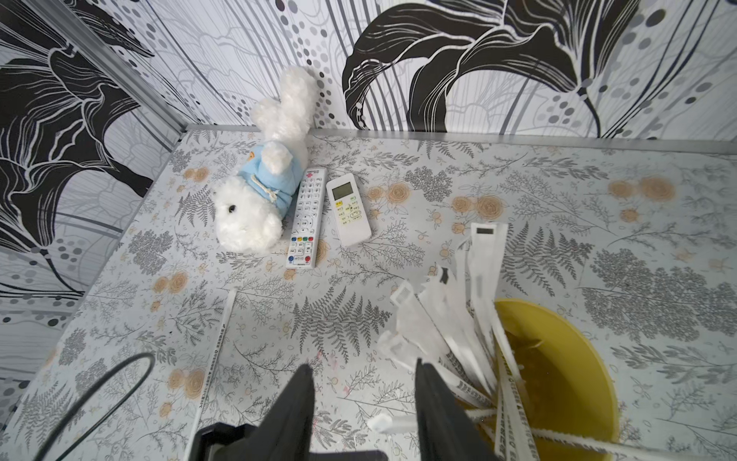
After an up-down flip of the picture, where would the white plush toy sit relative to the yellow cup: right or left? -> left
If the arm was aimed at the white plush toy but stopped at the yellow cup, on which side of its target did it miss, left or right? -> right
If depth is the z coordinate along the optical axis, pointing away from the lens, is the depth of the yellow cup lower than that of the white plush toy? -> yes
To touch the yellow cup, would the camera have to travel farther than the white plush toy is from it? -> no
